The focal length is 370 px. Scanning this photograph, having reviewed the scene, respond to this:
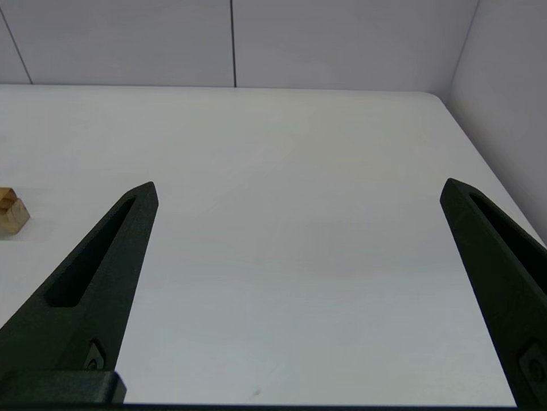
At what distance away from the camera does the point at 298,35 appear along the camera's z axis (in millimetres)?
604

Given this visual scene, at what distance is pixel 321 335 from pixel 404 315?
0.249 feet

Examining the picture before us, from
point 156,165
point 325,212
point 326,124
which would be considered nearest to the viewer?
point 325,212

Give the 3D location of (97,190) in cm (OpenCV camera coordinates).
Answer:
(-22.2, -1.9, 45.5)

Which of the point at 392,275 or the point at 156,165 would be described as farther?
the point at 156,165

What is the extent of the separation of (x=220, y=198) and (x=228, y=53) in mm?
312

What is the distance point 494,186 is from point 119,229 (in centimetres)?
48.4

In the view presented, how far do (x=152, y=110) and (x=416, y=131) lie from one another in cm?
42.8

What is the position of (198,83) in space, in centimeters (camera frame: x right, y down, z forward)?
(-13.7, -22.0, 66.3)

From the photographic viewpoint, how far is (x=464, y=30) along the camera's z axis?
59.5cm

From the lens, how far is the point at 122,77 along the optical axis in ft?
2.168

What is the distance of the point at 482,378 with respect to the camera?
0.915ft

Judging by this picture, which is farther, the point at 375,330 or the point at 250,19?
the point at 250,19

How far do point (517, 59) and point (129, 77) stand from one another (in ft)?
1.994

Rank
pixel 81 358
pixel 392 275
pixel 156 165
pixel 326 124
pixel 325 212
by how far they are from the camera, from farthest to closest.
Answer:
pixel 326 124, pixel 156 165, pixel 325 212, pixel 392 275, pixel 81 358

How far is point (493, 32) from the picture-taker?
54.0cm

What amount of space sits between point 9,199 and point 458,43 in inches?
26.69

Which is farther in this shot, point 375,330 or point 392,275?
point 392,275

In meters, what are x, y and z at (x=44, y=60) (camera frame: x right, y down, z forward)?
(-0.410, -0.258, 0.643)

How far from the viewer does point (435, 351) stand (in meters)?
0.295

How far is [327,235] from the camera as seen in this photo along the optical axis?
15.59 inches

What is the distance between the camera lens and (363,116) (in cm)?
60.4

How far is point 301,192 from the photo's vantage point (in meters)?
0.453
